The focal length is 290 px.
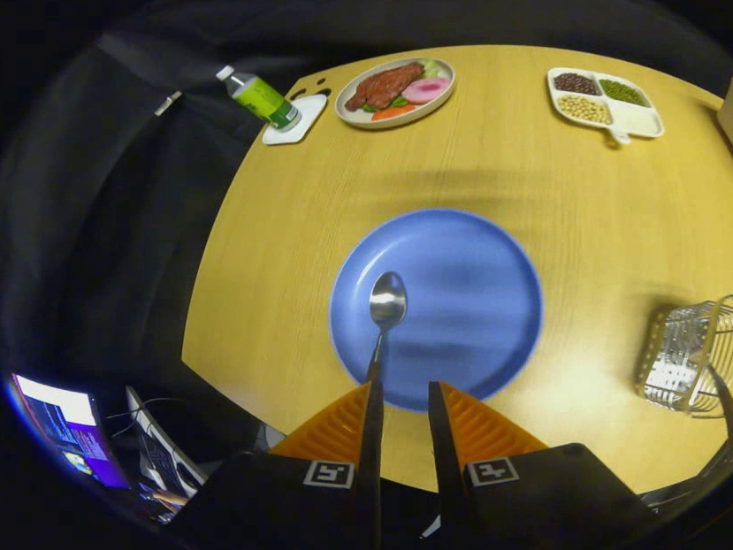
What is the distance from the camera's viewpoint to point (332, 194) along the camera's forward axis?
397mm

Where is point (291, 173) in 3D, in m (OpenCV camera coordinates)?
(-0.133, -0.197, 0.459)

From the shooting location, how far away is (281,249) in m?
0.415

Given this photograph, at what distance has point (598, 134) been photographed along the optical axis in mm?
231

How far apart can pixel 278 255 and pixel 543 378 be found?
0.380m

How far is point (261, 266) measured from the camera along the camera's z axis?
1.409 ft

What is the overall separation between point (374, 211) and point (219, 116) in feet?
2.704

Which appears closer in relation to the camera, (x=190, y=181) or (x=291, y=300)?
(x=291, y=300)

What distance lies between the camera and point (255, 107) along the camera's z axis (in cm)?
42.1

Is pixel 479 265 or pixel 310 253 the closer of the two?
pixel 479 265

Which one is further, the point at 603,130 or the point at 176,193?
the point at 176,193

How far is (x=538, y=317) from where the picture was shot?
0.212 m

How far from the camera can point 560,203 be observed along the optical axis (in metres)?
0.245

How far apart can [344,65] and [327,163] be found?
394 millimetres

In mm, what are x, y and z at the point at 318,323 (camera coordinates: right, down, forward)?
(-59, 67, 349)

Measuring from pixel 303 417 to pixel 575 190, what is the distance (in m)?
0.448

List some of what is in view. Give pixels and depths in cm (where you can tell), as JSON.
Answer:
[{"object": "wire cutlery holder", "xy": [696, 353]}, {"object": "white coaster", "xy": [303, 122], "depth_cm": 48.2}, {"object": "blue plate", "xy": [470, 300], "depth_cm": 26.3}, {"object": "round wooden table", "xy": [505, 167], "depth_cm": 28.6}]

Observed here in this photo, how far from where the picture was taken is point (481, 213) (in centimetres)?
28.6
